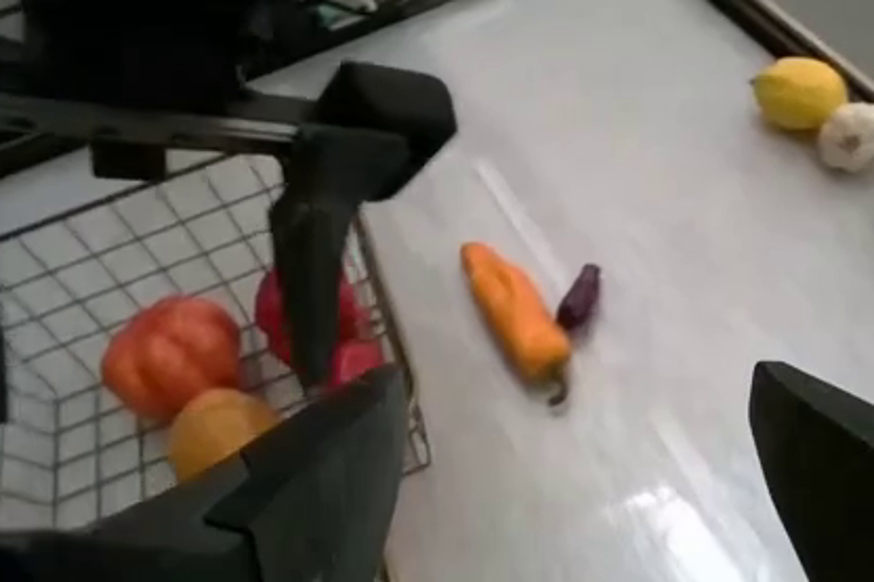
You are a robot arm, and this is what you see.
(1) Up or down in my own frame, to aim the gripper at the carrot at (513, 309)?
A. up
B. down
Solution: B
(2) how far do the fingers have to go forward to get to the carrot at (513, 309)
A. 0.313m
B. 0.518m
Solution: A
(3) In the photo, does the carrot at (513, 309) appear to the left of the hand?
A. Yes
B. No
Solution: A
